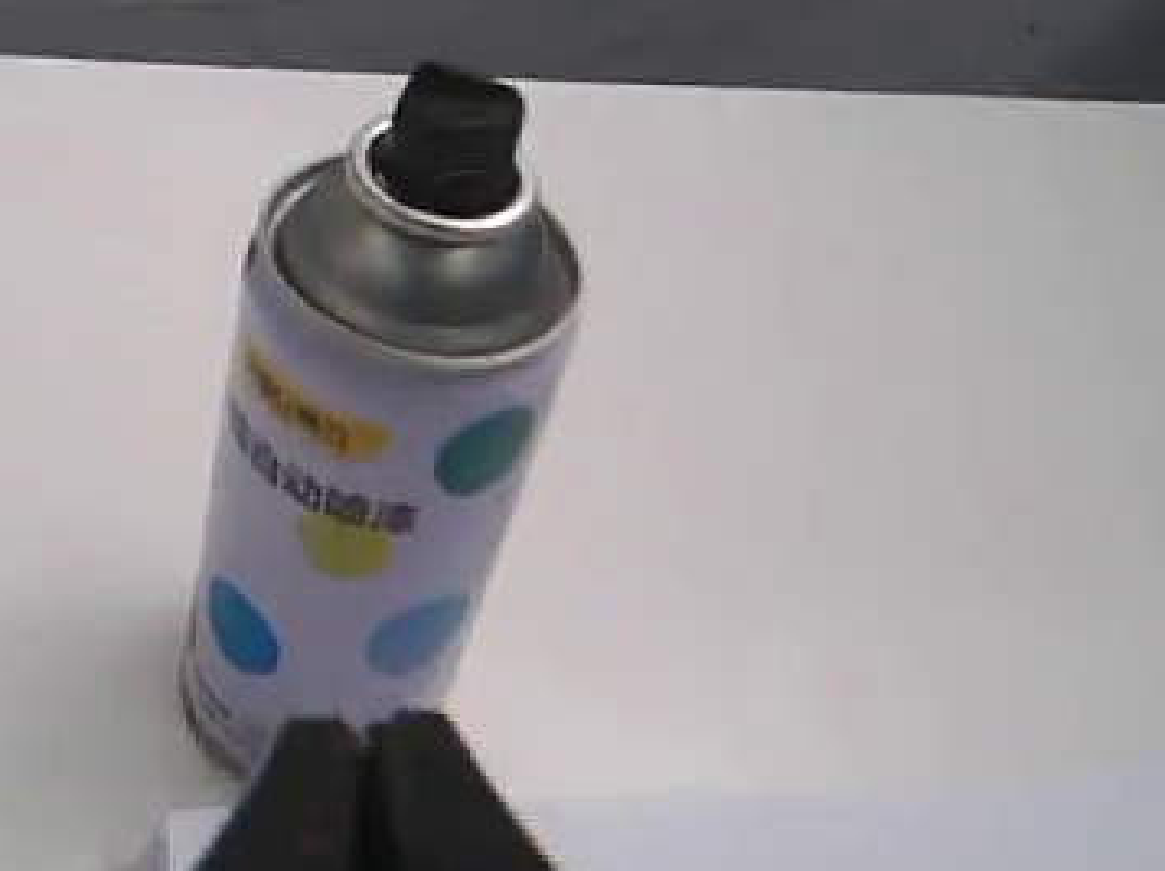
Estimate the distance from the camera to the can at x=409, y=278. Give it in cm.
26 centimetres.
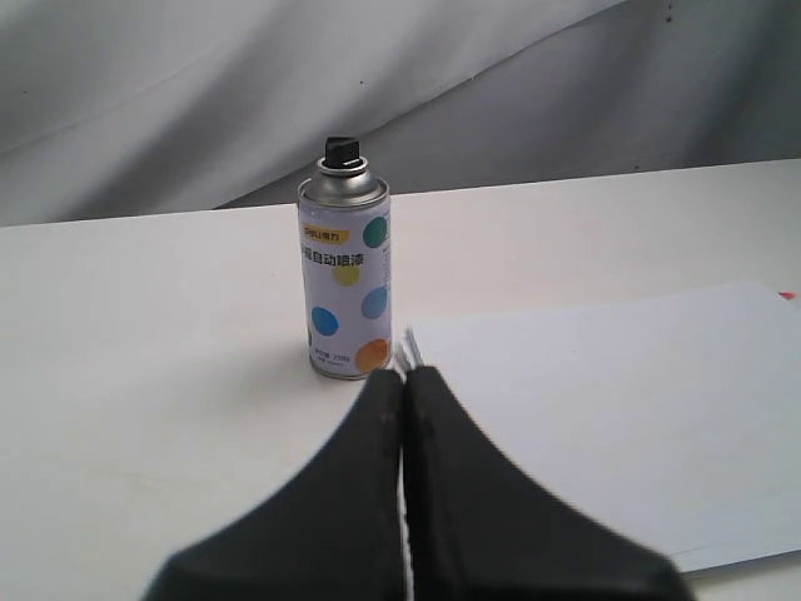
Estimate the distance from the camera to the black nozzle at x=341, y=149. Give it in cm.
37 centimetres.
